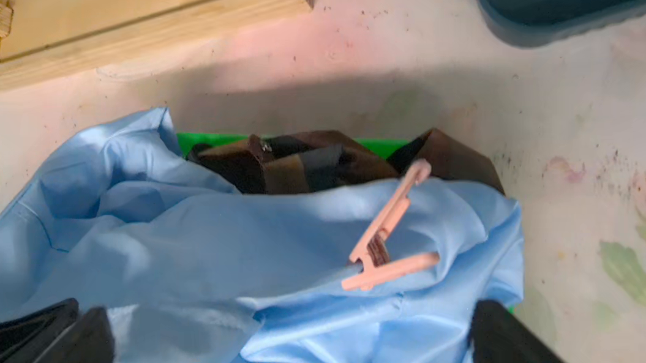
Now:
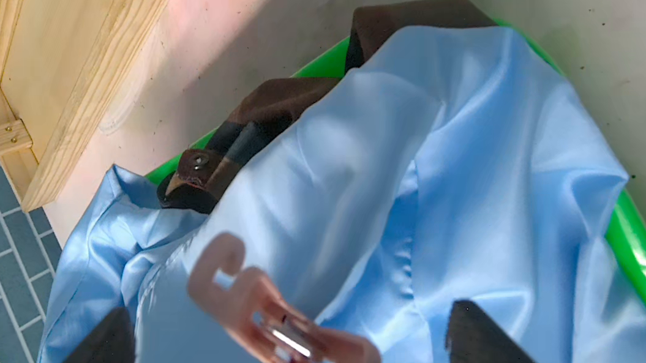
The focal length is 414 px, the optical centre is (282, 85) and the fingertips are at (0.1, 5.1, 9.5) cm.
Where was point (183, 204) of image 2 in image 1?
[219, 168]
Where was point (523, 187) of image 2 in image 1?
[486, 278]
